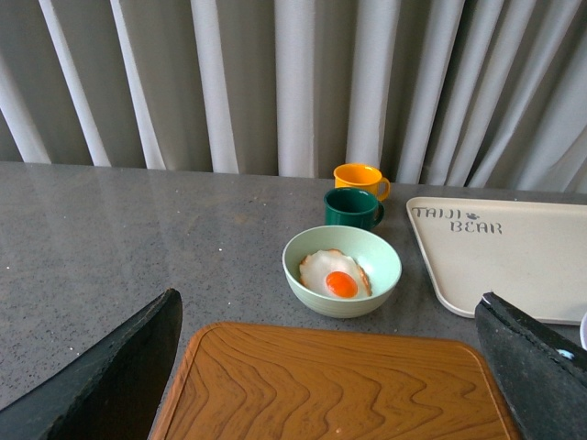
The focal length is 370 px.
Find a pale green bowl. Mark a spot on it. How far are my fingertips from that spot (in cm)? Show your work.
Where the fingertips would meet: pixel (324, 302), depth ~ 10.2 cm
Pale green bowl: pixel (376, 256), depth ~ 43.8 cm
Ahead = object depth - fingertip depth = 43.8 - 10.2 = 33.6 cm
Right of the fingertips ~ 9.1 cm
Down from the fingertips ~ 1.6 cm
Total distance = sqrt(ahead**2 + right**2 + down**2) = sqrt(33.6**2 + 9.1**2 + 1.6**2) = 34.8 cm
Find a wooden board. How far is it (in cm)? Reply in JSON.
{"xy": [251, 380], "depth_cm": 32.4}
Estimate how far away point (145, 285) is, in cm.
44.6
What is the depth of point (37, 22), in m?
0.612
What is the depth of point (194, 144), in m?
0.730
